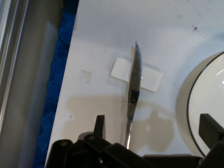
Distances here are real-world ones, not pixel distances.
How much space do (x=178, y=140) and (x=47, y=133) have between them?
1.238ft

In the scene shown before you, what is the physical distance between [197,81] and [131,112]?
4.09 inches

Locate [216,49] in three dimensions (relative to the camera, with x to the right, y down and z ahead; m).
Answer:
(0.151, -0.050, 0.310)

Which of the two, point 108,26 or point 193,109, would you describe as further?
point 108,26

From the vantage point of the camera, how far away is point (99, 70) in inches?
13.49

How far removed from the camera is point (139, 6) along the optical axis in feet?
1.093

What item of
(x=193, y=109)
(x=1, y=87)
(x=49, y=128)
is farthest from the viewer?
(x=49, y=128)

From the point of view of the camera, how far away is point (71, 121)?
1.147ft

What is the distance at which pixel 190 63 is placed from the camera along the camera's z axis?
1.037 feet

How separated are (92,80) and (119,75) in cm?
4.8

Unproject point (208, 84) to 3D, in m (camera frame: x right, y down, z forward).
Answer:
(0.136, 0.002, 0.303)

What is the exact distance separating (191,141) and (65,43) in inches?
15.93

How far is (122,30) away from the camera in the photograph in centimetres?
33.7

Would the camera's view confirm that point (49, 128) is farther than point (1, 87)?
Yes

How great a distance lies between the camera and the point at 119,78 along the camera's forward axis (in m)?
0.325

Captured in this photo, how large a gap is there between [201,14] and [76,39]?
7.74 inches

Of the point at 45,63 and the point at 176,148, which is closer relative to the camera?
the point at 176,148

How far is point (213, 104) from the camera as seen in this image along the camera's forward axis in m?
0.306

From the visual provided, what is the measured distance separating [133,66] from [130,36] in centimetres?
5.2

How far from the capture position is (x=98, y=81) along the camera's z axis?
34.3 centimetres

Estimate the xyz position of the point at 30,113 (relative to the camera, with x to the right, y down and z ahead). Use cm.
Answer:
(-24.9, 9.1, 65.2)

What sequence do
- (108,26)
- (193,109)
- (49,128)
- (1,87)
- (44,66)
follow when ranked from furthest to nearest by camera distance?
1. (44,66)
2. (49,128)
3. (1,87)
4. (108,26)
5. (193,109)

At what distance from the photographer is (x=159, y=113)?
0.323m
